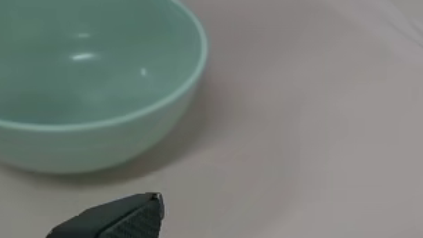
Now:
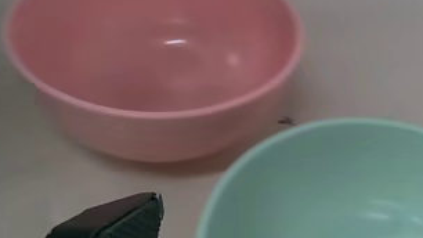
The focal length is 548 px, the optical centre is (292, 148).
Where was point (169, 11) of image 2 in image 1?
[72, 28]
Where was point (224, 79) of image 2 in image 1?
[132, 89]
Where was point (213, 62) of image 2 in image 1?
[120, 74]
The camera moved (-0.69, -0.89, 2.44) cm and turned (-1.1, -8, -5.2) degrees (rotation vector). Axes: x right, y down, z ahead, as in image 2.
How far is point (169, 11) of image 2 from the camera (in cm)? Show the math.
Same point in image 1: (72, 28)
Lens distortion: small
With the camera's turn undone = (72, 28) rotated by (1.1, 8, 5.2) degrees = (167, 7)
Shift in y = 7 - 11 = -4 px, too small to triangulate
Depth ≈ 29.4 cm
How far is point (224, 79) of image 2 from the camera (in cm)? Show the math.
Same point in image 1: (132, 89)
Lens distortion: small
With the camera's turn undone = (132, 89) rotated by (1.1, 8, 5.2) degrees = (218, 70)
Shift in y = 70 - 79 = -9 px, too small to triangulate
Depth ≈ 29.6 cm
